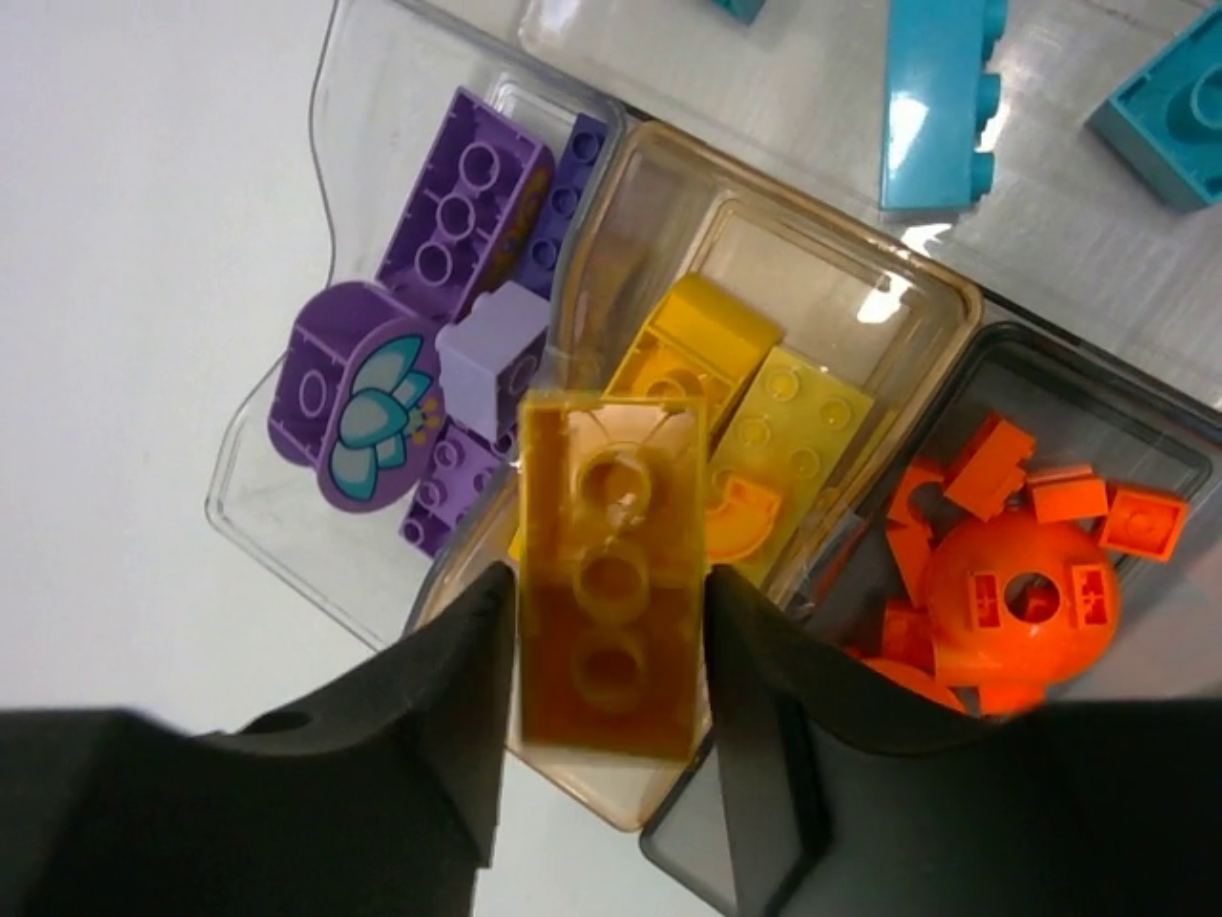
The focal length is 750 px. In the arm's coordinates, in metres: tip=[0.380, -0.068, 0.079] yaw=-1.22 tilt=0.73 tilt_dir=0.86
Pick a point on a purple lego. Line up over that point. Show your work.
Purple lego: pixel (482, 186)
Spot straight below the gripper: (610, 581)
Gap right in the picture ≈ -0.068 m
Gap up in the picture ≈ 0.087 m
Picture right, in the arm's axes = (cos(yaw), sin(yaw)) = (cos(-1.22), sin(-1.22)) = (0.344, -0.939)
Picture up, in the arm's axes = (-sin(yaw), cos(yaw)) = (0.939, 0.344)
Move = gap right × picture right + gap up × picture up = -0.068 × (0.344, -0.939) + 0.087 × (0.939, 0.344) = (0.058, 0.094) m
New position = tip + move = (0.380, -0.068) + (0.058, 0.094) = (0.438, 0.026) m
Length of the move = √(0.058² + 0.094²) = 0.110 m
Lined up already (within 0.02 m)? 0.110 ≥ 0.02, so no
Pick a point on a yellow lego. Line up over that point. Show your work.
Yellow lego: pixel (613, 467)
Spot straight below the gripper: (610, 581)
Gap right in the picture ≈ 0.006 m
Gap up in the picture ≈ 0.026 m
Picture right, in the arm's axes = (cos(yaw), sin(yaw)) = (cos(-1.22), sin(-1.22)) = (0.344, -0.939)
Picture up, in the arm's axes = (-sin(yaw), cos(yaw)) = (0.939, 0.344)
Move = gap right × picture right + gap up × picture up = 0.006 × (0.344, -0.939) + 0.026 × (0.939, 0.344) = (0.026, 0.003) m
New position = tip + move = (0.380, -0.068) + (0.026, 0.003) = (0.406, -0.065) m
Length of the move = √(0.026² + 0.003²) = 0.026 m
Lined up already (within 0.02 m)? 0.026 ≥ 0.02, so no
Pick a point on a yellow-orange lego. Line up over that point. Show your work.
Yellow-orange lego: pixel (701, 342)
Spot straight below the gripper: (610, 581)
Gap right in the picture ≈ -0.003 m
Gap up in the picture ≈ 0.042 m
Picture right, in the arm's axes = (cos(yaw), sin(yaw)) = (cos(-1.22), sin(-1.22)) = (0.344, -0.939)
Picture up, in the arm's axes = (-sin(yaw), cos(yaw)) = (0.939, 0.344)
Move = gap right × picture right + gap up × picture up = -0.003 × (0.344, -0.939) + 0.042 × (0.939, 0.344) = (0.038, 0.017) m
New position = tip + move = (0.380, -0.068) + (0.038, 0.017) = (0.418, -0.051) m
Length of the move = √(0.038² + 0.017²) = 0.042 m
Lined up already (within 0.02 m)? 0.042 ≥ 0.02, so no
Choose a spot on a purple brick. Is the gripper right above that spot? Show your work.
Purple brick: pixel (489, 352)
Spot straight below the gripper: (610, 581)
Gap right in the picture ≈ -0.053 m
Gap up in the picture ≈ 0.041 m
Picture right, in the arm's axes = (cos(yaw), sin(yaw)) = (cos(-1.22), sin(-1.22)) = (0.344, -0.939)
Picture up, in the arm's axes = (-sin(yaw), cos(yaw)) = (0.939, 0.344)
Move = gap right × picture right + gap up × picture up = -0.053 × (0.344, -0.939) + 0.041 × (0.939, 0.344) = (0.020, 0.064) m
New position = tip + move = (0.380, -0.068) + (0.020, 0.064) = (0.400, -0.004) m
Length of the move = √(0.020² + 0.064²) = 0.067 m
Lined up (within 0.02 m)? 0.067 ≥ 0.02, so no
